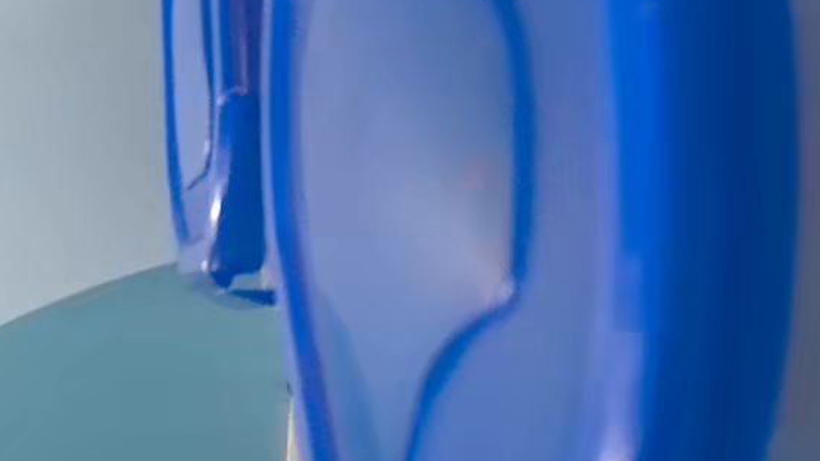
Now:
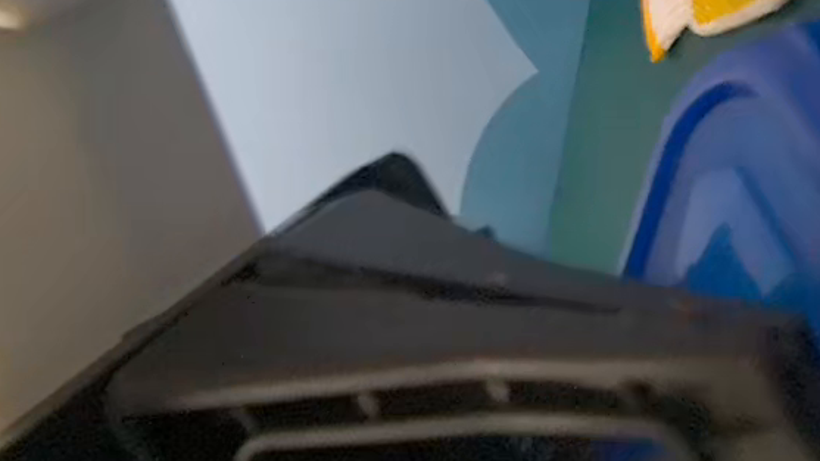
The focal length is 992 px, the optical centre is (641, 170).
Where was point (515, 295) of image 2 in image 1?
moved
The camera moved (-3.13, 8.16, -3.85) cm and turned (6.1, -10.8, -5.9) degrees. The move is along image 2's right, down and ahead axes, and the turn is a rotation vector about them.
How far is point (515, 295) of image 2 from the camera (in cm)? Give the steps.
Same point in image 1: it moved, so can't triangulate
Depth by eye ≈ 11.4 cm
